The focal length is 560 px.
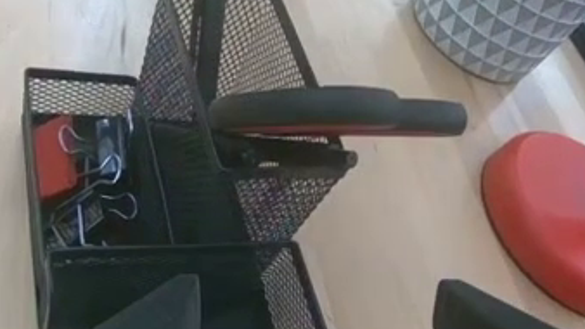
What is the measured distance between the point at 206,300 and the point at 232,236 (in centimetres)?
5.2

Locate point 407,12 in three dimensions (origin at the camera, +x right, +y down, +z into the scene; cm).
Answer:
(10.1, -13.2, 51.4)

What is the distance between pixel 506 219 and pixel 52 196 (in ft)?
0.930

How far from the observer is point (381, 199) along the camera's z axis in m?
0.357

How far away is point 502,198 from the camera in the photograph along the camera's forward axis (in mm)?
384

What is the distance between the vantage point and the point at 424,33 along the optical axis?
1.653ft

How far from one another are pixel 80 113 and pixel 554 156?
0.330 metres

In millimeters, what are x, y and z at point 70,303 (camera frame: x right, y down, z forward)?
(-87, 54, 209)

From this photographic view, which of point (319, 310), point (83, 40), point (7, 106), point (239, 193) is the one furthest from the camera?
point (83, 40)

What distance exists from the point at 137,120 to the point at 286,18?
0.087 m

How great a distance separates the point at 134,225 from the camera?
0.251 metres

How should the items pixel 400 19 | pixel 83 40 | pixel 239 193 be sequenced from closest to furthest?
pixel 239 193 → pixel 83 40 → pixel 400 19

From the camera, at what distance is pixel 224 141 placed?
0.621ft

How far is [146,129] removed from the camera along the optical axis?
0.262m

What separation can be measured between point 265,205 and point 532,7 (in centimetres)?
32.9

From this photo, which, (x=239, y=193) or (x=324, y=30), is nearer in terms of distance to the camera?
(x=239, y=193)

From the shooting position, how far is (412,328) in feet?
0.998

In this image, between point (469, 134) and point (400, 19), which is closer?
point (469, 134)

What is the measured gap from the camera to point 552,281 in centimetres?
36.1

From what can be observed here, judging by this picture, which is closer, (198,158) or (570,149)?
(198,158)

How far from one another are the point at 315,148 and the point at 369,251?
138mm

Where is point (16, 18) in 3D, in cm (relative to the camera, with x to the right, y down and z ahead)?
(-15.8, -8.3, 32.1)

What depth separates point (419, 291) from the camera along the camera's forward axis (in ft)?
1.059
